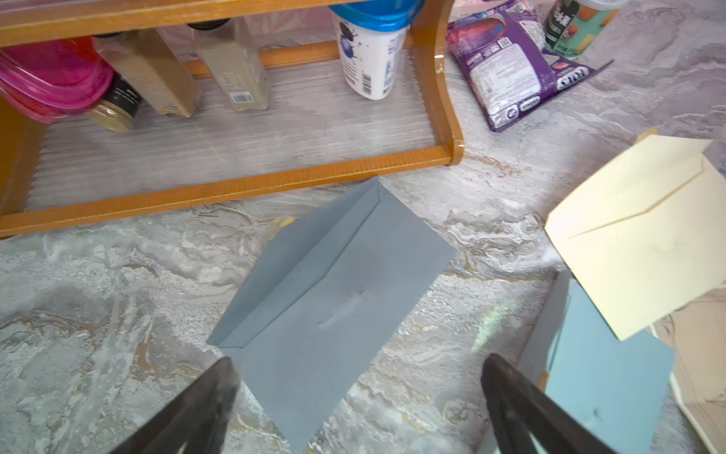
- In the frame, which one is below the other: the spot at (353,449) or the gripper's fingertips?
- the spot at (353,449)
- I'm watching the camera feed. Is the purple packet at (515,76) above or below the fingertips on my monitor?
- above
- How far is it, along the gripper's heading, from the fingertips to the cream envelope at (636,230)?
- 7 inches
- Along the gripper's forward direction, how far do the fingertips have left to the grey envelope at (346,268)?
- 6 inches
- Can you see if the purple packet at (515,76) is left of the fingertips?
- no
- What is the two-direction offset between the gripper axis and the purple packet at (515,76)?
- 7 inches to the right / 4 inches up
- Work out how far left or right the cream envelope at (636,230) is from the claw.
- 11 inches to the right
